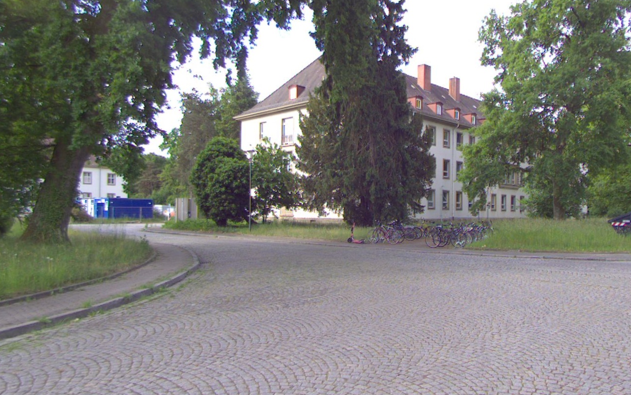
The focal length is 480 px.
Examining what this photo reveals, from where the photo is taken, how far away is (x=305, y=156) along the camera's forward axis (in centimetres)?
3324

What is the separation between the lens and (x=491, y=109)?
38646 mm

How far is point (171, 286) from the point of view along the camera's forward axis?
1012 centimetres

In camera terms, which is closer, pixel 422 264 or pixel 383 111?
pixel 422 264

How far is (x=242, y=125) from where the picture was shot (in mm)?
56788

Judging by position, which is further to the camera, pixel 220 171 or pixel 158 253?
pixel 220 171

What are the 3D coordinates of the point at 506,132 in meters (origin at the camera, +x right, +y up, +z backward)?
(15.98, 5.17, -39.48)

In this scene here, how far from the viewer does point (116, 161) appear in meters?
12.1

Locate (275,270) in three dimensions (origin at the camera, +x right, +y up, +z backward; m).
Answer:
(-0.97, -1.72, -11.85)

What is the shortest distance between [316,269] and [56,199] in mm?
10032

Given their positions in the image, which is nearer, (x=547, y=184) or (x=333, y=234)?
(x=333, y=234)

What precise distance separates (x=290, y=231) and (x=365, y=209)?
6.73 m

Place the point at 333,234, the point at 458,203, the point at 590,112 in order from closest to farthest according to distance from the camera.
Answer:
1. the point at 333,234
2. the point at 590,112
3. the point at 458,203

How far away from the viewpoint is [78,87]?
484 inches

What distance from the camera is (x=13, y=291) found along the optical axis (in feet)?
27.5

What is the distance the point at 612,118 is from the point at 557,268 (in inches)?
1368

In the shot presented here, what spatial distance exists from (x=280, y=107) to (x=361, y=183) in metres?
19.7

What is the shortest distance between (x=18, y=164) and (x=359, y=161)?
62.0 ft

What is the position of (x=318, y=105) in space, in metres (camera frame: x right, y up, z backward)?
(0.25, 6.33, -35.18)

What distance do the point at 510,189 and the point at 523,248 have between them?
5313 centimetres

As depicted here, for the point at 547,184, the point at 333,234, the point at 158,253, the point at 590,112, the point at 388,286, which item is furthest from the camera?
the point at 547,184

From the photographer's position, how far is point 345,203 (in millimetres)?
32400

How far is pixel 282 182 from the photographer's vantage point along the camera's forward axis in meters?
38.6
